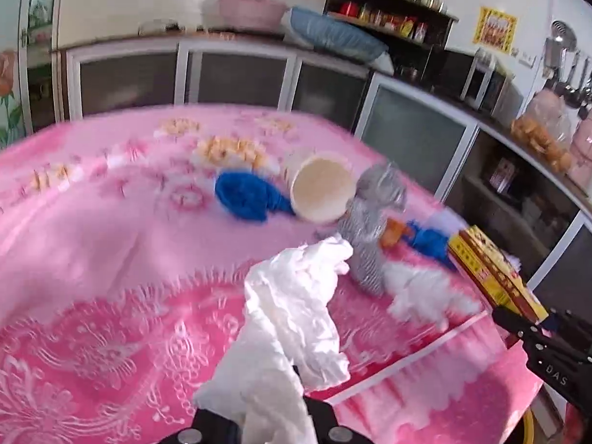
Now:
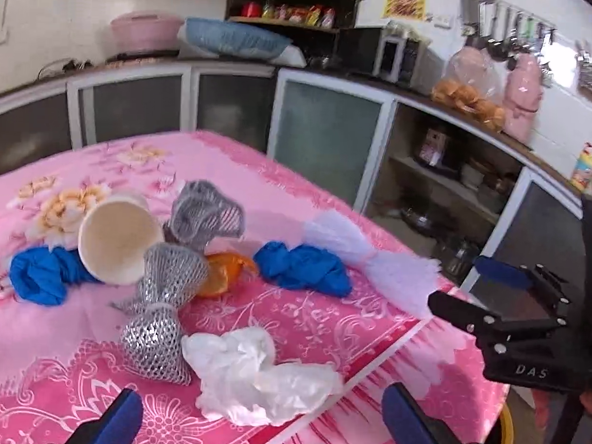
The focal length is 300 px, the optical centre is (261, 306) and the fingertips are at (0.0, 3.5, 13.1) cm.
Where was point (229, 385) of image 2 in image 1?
[423, 298]
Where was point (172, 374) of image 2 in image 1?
[376, 287]
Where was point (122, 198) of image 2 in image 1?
[332, 156]
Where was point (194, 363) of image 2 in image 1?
[394, 282]
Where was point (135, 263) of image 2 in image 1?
[330, 208]
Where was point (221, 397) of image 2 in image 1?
[416, 305]
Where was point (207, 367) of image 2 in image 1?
[406, 284]
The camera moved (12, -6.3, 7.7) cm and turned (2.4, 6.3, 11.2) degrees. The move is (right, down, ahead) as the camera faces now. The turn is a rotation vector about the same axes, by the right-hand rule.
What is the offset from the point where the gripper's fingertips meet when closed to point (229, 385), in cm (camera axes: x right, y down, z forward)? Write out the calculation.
Same point in image 1: (423, 298)
Lens distortion: too large to triangulate
Depth ≈ 13.9 cm
Right of the camera = (x - centre x) * depth / focal length = (229 - 261) * 13.9 / 300 = -1.5 cm
Down from the camera = (y - centre y) * depth / focal length = (385 - 306) * 13.9 / 300 = 3.7 cm
Offset = (right, down, depth) - fingertips = (-1.5, 3.7, 13.9) - (0.0, 3.5, 13.1) = (-1.5, 0.2, 0.8) cm
Is that point where the fingertips would close? maybe
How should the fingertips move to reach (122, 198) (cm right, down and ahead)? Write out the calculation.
Same point in image 1: (332, 156)
Lens distortion: too large to triangulate
Depth ≈ 19.6 cm
Right of the camera ≈ -10.5 cm
Down from the camera ≈ -8.1 cm
Offset = (right, down, depth) - fingertips = (-10.5, -8.1, 19.6) - (0.0, 3.5, 13.1) = (-10.5, -11.6, 6.5) cm
Is that point where the fingertips would close? no
